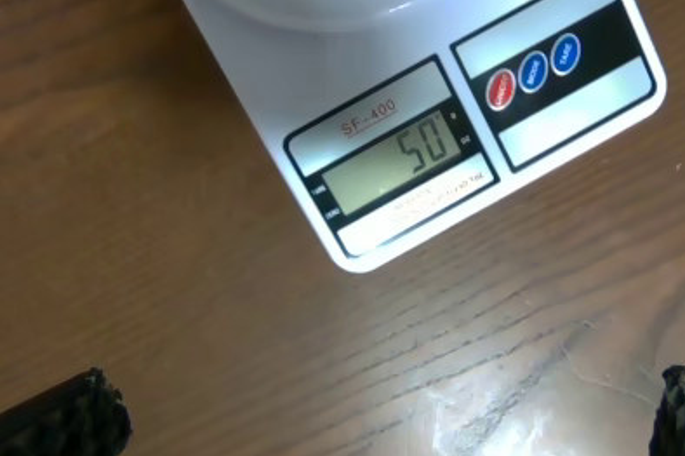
required lateral move for the scale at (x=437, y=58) = right
fingertip plane to the scale = 6 in
